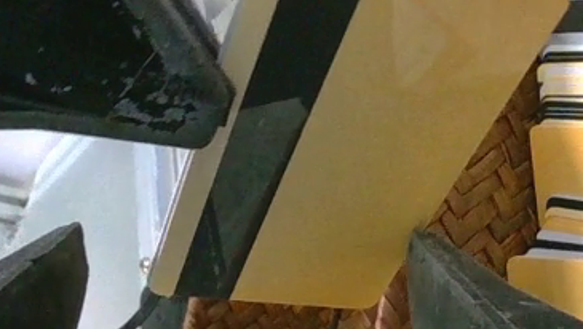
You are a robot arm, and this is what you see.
[INFO] the point at (232, 66) range from camera: 111mm
[INFO] true distance the point at (115, 221) to the point at (502, 40): 406mm
[INFO] direct distance the point at (232, 66)–the point at (471, 168): 128mm
[INFO] greater camera distance (the point at (471, 168), the point at (502, 40)): the point at (471, 168)
[INFO] estimated depth of the point at (115, 221): 486mm
[INFO] the point at (77, 31) range from camera: 95mm
[INFO] the point at (51, 83) / the point at (77, 31) distance: 9mm
[INFO] further back: the point at (580, 304) or the point at (51, 83): the point at (580, 304)
